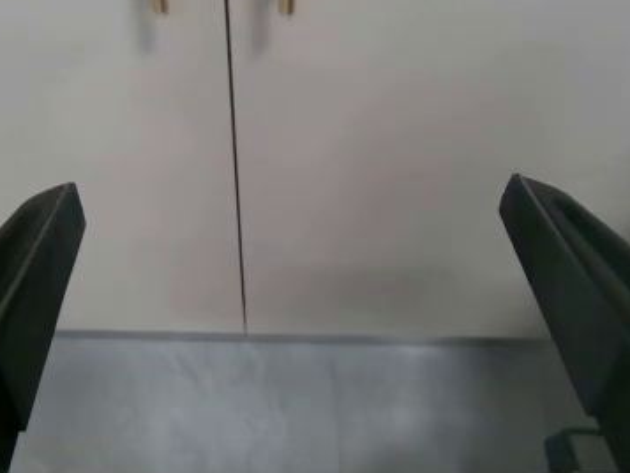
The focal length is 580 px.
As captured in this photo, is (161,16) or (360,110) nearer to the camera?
(161,16)

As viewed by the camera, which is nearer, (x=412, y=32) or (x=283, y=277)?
(x=412, y=32)

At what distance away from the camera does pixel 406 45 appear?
0.390m

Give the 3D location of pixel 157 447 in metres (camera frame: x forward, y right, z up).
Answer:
(0.705, -0.195, -0.260)

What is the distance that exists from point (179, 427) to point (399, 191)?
43.0cm

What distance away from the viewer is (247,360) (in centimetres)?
78.8

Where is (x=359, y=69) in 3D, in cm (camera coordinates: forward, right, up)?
(40.2, 2.9, 11.5)

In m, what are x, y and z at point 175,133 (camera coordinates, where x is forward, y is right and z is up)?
(0.433, -0.107, 0.079)

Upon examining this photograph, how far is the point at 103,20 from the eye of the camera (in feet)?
1.164

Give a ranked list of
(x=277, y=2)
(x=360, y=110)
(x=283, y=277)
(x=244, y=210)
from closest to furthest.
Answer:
1. (x=277, y=2)
2. (x=360, y=110)
3. (x=244, y=210)
4. (x=283, y=277)

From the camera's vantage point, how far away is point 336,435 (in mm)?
737

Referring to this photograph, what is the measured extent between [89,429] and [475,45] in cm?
62.2

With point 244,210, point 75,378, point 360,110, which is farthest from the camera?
point 75,378

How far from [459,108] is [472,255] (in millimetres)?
193

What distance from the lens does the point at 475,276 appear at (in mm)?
617

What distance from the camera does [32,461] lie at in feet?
2.220

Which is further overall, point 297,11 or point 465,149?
point 465,149

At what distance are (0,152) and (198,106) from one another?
168mm

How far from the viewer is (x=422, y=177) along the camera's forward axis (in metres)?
0.494

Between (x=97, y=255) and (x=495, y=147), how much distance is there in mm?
369

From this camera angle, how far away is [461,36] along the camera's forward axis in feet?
1.275

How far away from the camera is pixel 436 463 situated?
727 mm

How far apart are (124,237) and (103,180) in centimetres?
7.7
